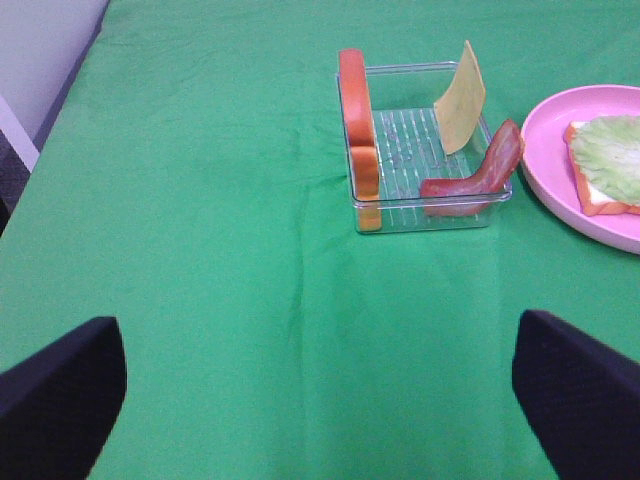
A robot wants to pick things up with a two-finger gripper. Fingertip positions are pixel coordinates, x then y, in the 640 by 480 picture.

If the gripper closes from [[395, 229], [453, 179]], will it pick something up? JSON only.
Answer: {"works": false, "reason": "finger_hits_object"}

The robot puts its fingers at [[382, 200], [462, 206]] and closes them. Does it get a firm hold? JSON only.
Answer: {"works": false, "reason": "too_narrow"}

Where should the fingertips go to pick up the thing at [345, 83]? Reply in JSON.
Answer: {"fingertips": [[416, 175], [428, 234]]}

